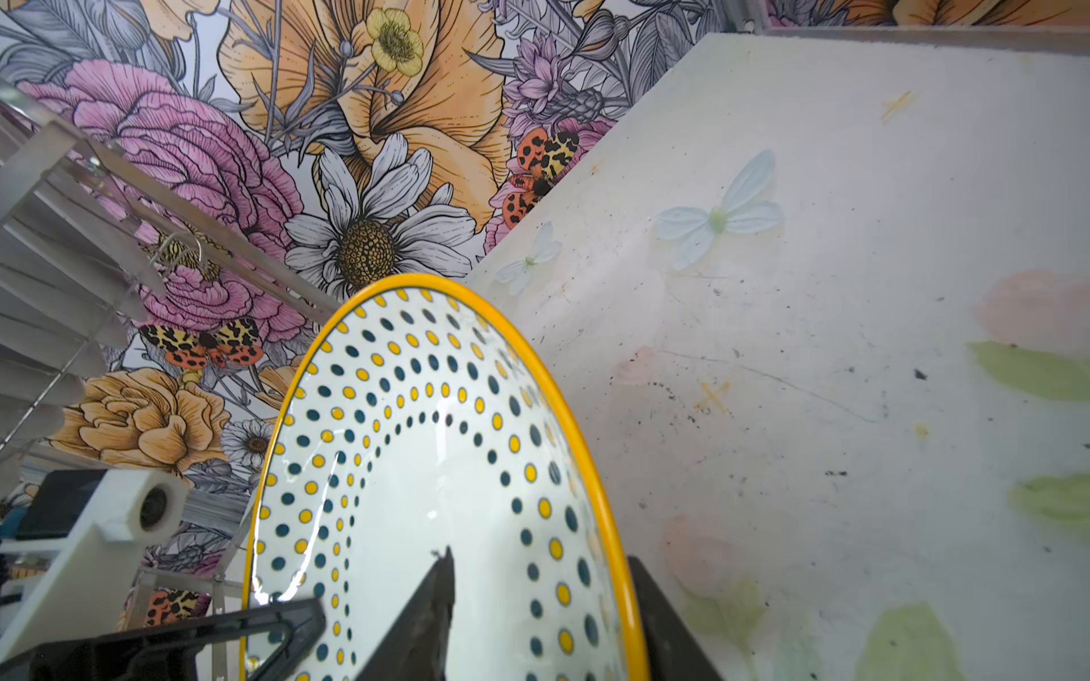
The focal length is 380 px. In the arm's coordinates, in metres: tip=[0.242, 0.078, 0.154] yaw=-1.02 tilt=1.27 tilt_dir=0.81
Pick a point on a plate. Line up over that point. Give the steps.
Plate: at (429, 452)
Spot straight below the gripper: (729, 639)
Gap right in the picture: about -0.048 m
Gap up in the picture: about 0.047 m
Picture right, in the arm's axes = (cos(yaw), sin(yaw)) = (cos(-1.02), sin(-1.02)) = (0.523, -0.852)
Picture up, in the arm's axes = (-sin(yaw), cos(yaw)) = (0.852, 0.523)
Move = gap right * picture right + gap up * picture up = -0.048 * (0.523, -0.852) + 0.047 * (0.852, 0.523) = (0.015, 0.065) m
New position = tip + move = (0.242, 0.078) + (0.015, 0.065) = (0.257, 0.143) m
Length of the move = sqrt(0.015^2 + 0.065^2) = 0.067 m
Lined up to begin with (within 0.02 m)? 0.067 >= 0.02, so no
